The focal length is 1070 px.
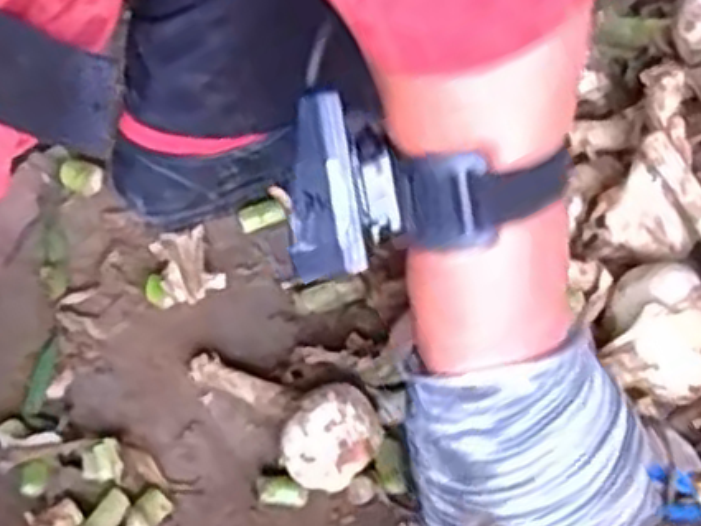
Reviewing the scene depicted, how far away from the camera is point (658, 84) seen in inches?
20.69

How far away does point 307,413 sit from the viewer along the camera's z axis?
52.1 centimetres

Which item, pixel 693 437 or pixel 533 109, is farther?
pixel 693 437

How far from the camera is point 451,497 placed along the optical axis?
0.421 metres

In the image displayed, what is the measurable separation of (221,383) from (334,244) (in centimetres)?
20.9

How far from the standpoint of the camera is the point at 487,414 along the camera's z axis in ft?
1.309

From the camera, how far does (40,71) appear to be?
310 mm

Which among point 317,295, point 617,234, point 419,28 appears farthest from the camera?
point 317,295

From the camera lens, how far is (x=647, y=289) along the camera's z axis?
0.503 m

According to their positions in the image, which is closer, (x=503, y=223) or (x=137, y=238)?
(x=503, y=223)

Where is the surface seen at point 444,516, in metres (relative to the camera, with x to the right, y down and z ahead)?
(0.038, 0.103, 0.434)

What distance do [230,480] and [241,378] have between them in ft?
0.177

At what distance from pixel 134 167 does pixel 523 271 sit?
32.3cm

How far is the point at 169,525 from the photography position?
539mm

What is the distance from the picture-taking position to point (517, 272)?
38.0 centimetres

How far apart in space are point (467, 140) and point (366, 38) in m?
0.048

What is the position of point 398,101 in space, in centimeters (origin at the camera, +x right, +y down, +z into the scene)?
(1.6, -5.5, 36.1)

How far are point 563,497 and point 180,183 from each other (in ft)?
1.059

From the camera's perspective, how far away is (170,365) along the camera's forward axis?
0.611 meters

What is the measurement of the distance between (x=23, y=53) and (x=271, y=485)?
297 millimetres

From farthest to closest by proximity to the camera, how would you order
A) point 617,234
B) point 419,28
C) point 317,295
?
point 317,295 → point 617,234 → point 419,28

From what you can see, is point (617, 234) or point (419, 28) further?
point (617, 234)

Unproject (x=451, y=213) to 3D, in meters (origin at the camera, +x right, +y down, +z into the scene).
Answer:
(0.035, -0.017, 0.367)
